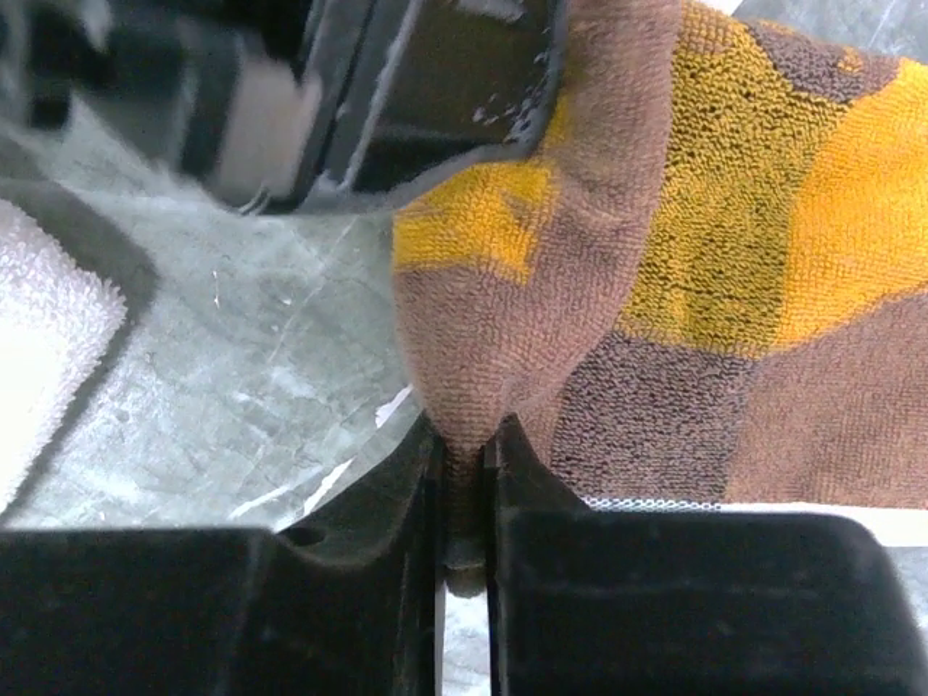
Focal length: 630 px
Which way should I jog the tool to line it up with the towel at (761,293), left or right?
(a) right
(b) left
a
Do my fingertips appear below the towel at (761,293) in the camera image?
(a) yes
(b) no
a
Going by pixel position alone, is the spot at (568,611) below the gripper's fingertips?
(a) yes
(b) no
a
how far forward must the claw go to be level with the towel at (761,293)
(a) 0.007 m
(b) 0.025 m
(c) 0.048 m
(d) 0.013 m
b
